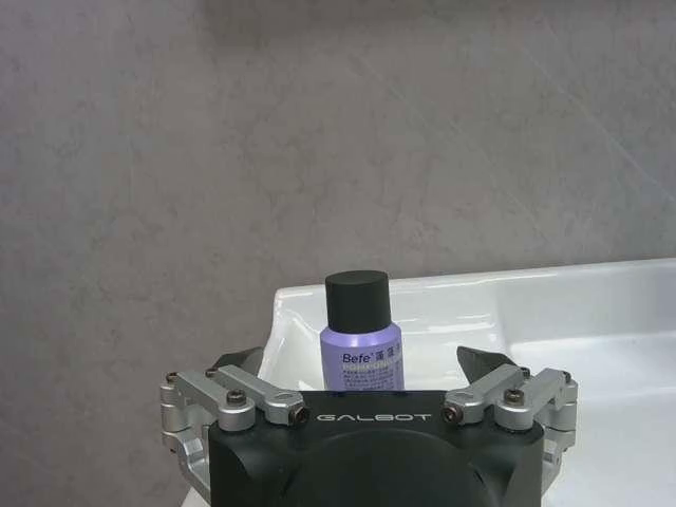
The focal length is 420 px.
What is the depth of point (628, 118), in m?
0.395
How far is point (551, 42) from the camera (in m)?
0.385
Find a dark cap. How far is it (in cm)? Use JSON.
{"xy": [357, 295], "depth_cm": 20.9}
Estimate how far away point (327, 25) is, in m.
0.392
